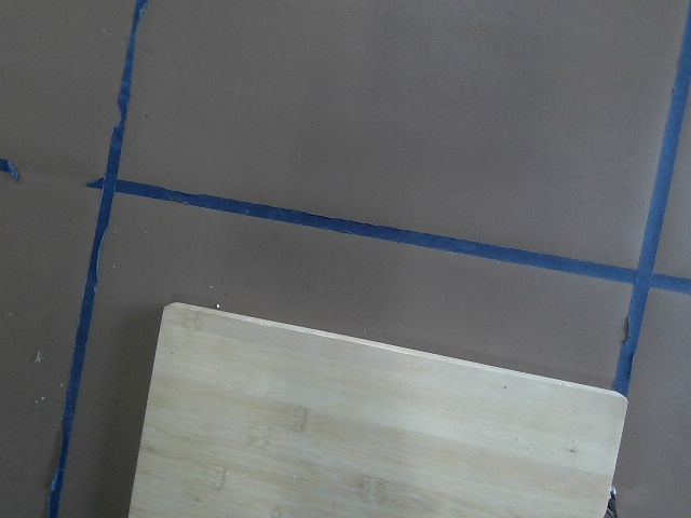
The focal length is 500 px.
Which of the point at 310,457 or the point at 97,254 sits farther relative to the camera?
the point at 97,254

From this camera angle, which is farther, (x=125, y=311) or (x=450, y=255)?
(x=125, y=311)

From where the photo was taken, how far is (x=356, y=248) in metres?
0.373

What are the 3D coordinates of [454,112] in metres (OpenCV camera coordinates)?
(0.079, -0.106, 0.366)

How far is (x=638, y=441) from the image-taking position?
0.351 meters

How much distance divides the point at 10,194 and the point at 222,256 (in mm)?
185

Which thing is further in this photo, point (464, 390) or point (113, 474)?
point (113, 474)

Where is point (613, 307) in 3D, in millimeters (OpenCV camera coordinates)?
(189, 35, 353)

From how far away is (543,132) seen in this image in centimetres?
35.9

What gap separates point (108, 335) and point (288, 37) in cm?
27.1

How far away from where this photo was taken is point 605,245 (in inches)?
13.93

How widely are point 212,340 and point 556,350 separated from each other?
0.820 ft

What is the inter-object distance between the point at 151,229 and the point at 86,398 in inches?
5.68

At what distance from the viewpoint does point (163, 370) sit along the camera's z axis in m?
0.372

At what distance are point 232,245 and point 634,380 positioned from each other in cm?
30.7

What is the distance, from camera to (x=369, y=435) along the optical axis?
357mm

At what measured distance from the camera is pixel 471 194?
1.195ft

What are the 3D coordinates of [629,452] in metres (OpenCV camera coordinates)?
(0.200, 0.138, 0.352)

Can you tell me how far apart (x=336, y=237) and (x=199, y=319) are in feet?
0.390

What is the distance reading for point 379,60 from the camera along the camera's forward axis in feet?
1.221

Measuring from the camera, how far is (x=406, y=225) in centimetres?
36.9
